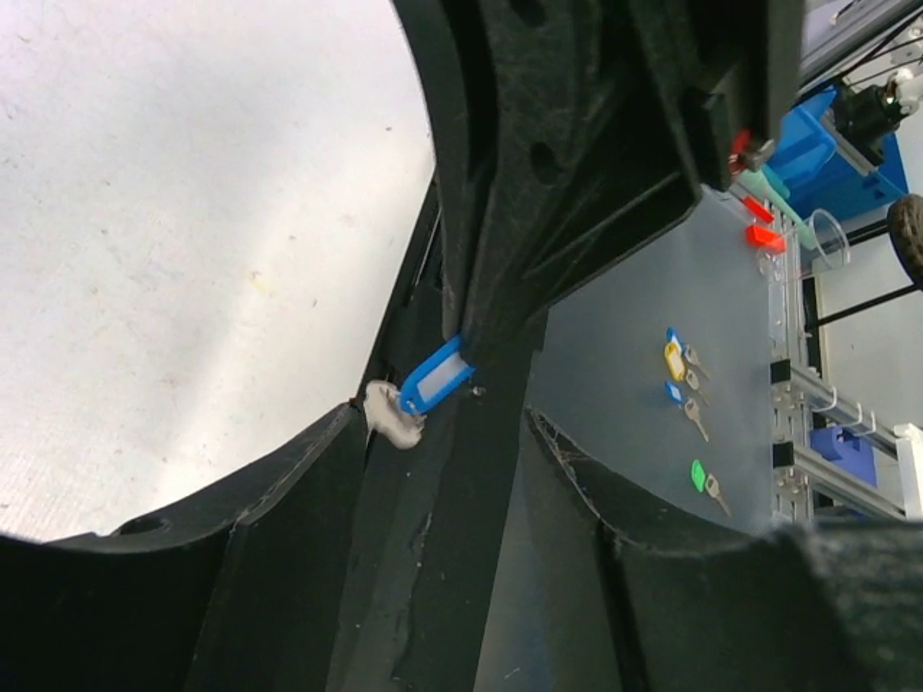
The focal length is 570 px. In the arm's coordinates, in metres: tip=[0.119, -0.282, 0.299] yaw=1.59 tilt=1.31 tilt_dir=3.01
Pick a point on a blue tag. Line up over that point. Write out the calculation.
Blue tag: at (443, 371)
Where the gripper would land: (237, 512)
Error right in the image ≈ 0.008 m
Error up in the image ≈ 0.019 m
Image right, in the arm's axes = (cos(yaw), sin(yaw)) = (cos(1.59), sin(1.59)) = (-0.019, 1.000)
Image up, in the arm's axes = (-sin(yaw), cos(yaw)) = (-1.000, -0.019)
Move = error right * image right + error up * image up = 0.008 * (-0.019, 1.000) + 0.019 * (-1.000, -0.019) = (-0.019, 0.008) m
Target = tip + move = (0.119, -0.282) + (-0.019, 0.008) = (0.100, -0.274) m
Distance to move = sqrt((-0.019)^2 + 0.008^2) = 0.021 m
Lined up to begin with (within 0.02 m)? 0.021 >= 0.02, so no
